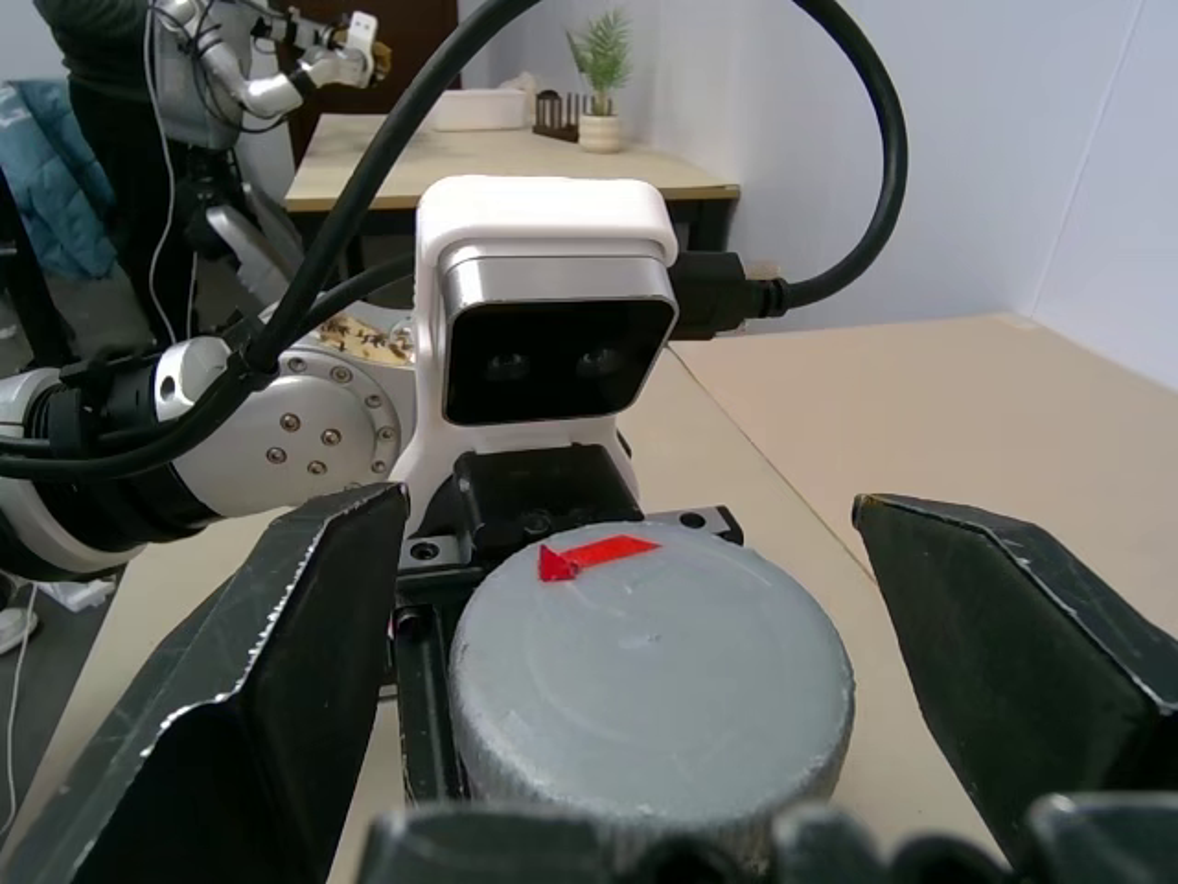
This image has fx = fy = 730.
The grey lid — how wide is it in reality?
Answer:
45mm.
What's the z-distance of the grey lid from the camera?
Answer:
81mm.
